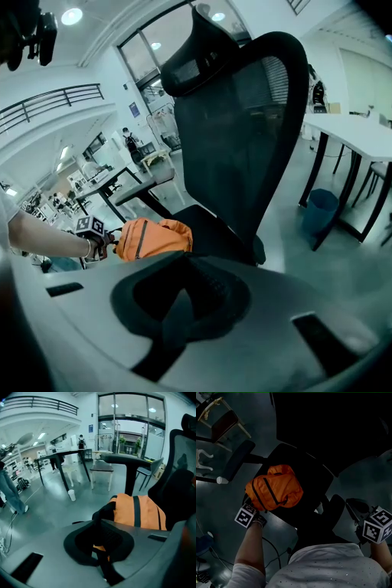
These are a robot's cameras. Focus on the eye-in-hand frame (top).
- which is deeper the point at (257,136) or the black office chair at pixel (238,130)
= black office chair at pixel (238,130)
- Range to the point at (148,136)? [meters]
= 3.345
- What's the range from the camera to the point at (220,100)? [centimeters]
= 23.6
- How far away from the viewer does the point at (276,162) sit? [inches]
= 7.6
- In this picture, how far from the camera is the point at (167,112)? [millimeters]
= 2735
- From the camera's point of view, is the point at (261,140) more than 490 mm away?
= No.
